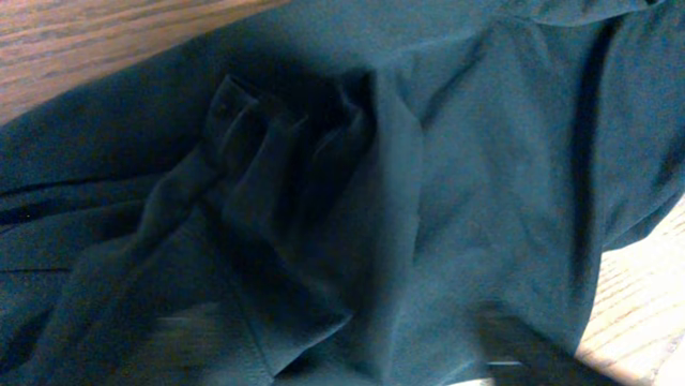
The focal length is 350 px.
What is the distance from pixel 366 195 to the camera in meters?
0.159

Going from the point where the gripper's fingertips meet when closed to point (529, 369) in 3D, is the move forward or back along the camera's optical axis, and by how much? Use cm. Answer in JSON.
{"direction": "back", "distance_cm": 2.4}

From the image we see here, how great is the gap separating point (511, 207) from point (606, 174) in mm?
55

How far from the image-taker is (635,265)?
0.682ft

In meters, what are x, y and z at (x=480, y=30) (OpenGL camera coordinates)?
(0.069, 0.084, -0.178)

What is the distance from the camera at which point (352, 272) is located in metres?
0.155

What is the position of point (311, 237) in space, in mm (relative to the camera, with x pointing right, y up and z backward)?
(-15, -20, -157)

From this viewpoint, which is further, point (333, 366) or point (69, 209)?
point (333, 366)

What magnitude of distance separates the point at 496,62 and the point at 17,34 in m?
0.213

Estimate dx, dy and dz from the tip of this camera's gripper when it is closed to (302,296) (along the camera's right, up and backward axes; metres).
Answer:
(-0.018, -0.012, -0.059)

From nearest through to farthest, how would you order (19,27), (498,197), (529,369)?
1. (529,369)
2. (19,27)
3. (498,197)

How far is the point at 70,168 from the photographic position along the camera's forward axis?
0.139m

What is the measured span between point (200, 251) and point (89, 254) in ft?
0.141

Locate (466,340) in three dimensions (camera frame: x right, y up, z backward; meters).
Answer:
(0.061, -0.074, -0.175)

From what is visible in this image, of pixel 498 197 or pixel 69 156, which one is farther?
pixel 498 197

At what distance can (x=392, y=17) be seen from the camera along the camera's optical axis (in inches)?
6.59

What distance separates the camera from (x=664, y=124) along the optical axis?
0.189 metres

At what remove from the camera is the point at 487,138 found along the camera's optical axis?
0.182 meters

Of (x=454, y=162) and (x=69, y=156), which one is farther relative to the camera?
(x=454, y=162)

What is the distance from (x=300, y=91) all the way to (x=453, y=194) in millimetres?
92

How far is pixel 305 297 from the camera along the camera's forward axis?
0.154 meters

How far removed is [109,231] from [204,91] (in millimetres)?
71

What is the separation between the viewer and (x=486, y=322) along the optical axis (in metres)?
0.091

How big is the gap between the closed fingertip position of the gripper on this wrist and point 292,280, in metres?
0.064

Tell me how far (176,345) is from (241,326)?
0.079 meters

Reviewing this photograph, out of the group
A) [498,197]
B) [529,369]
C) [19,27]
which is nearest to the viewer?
[529,369]

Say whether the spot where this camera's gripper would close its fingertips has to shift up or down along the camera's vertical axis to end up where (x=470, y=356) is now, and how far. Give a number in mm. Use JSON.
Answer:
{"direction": "down", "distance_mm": 49}
